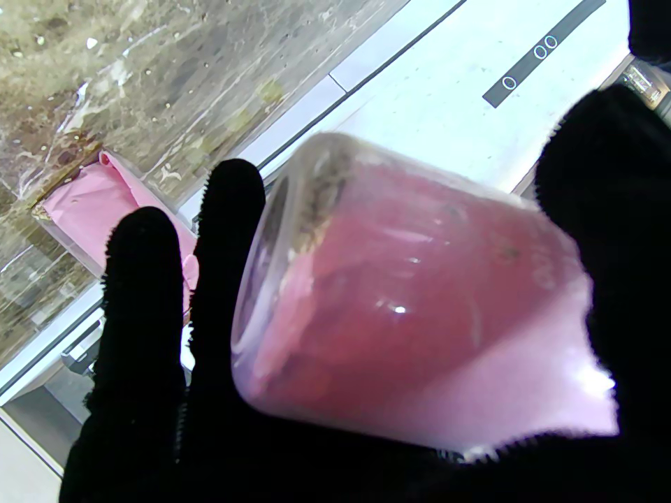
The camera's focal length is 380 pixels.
Give the depth of the point at (488, 154) relative to the camera. Tell me briefly. Answer: 72.2 cm.
Which of the point at (68, 138) and the point at (53, 403) is at the greater distance from the camera? Tell me briefly. Answer: the point at (53, 403)
Is the point at (19, 306) less than 50 cm from the camera? Answer: yes
Quick one: the point at (188, 23) or the point at (511, 172), which is farther out from the camera? Tell me briefly. Answer: The point at (511, 172).
